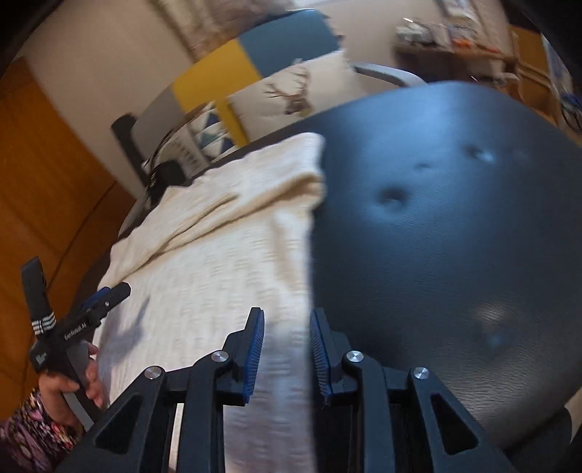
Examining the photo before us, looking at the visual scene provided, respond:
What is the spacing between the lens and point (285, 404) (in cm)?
11.3

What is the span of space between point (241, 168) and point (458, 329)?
0.331 m

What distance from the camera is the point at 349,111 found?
0.350m

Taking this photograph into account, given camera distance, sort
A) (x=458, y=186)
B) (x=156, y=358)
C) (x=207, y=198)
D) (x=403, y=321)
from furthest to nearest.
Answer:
(x=207, y=198), (x=156, y=358), (x=458, y=186), (x=403, y=321)

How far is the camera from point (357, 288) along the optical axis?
15.6 centimetres

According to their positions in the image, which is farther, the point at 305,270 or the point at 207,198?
the point at 207,198

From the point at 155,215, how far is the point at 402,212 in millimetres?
420

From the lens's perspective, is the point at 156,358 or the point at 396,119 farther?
the point at 396,119

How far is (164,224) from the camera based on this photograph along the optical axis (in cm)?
33.4

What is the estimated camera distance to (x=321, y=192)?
0.228 m

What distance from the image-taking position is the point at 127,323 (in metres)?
0.250

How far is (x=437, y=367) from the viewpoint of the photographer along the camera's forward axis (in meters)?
0.097

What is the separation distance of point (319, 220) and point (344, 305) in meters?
0.092

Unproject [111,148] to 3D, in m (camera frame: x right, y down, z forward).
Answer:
(-1.223, -0.735, 1.067)

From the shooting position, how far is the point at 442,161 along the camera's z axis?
0.182m

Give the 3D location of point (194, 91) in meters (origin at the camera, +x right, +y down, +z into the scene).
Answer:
(-0.417, -0.728, 0.743)

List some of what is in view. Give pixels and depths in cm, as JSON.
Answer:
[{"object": "dark table", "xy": [455, 218], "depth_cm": 14.3}]
